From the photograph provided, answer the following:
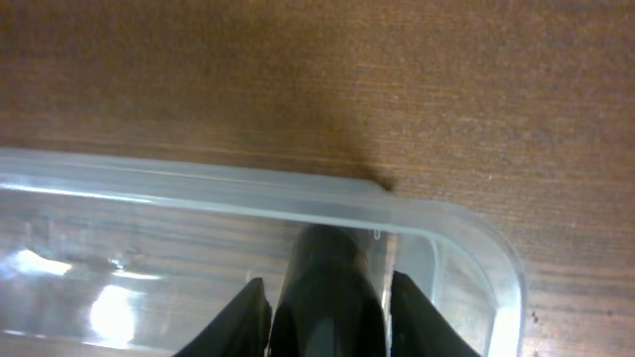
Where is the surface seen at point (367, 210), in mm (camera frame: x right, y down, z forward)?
(27, 17, 166)

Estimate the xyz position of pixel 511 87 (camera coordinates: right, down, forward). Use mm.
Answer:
(93, -43, 152)

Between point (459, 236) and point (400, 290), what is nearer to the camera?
point (400, 290)

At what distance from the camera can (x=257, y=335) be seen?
8.2cm

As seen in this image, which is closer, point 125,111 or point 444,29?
point 444,29

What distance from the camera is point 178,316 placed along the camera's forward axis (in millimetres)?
185

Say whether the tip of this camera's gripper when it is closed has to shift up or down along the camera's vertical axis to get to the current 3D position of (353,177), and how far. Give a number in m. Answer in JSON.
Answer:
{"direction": "up", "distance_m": 0.035}

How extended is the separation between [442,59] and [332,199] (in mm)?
86

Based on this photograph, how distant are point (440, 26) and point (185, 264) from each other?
18.1cm

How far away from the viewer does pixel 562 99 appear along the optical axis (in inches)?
5.91

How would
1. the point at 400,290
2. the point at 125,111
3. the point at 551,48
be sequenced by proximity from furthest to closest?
the point at 125,111 > the point at 551,48 > the point at 400,290

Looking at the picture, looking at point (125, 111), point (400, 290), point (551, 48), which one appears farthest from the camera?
point (125, 111)

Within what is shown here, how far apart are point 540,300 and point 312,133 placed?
0.145 metres

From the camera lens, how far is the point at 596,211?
0.510 feet

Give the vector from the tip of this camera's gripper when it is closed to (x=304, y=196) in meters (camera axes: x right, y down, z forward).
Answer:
(-0.005, -0.025, 0.073)

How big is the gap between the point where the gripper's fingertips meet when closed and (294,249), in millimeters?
75

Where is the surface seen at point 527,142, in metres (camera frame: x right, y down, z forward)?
(0.103, -0.017, 0.154)

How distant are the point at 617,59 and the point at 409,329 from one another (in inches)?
6.43

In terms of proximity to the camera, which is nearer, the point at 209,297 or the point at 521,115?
the point at 521,115

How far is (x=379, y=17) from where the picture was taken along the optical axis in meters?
0.153

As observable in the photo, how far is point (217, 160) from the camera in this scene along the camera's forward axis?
170 millimetres

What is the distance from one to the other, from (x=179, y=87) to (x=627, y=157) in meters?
0.222

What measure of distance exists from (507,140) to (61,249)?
0.825ft

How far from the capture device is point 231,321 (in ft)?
0.219

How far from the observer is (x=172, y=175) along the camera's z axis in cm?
17.4

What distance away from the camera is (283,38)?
15.9 centimetres

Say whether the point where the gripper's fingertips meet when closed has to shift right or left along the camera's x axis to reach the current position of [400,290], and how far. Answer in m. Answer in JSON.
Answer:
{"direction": "right", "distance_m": 0.022}
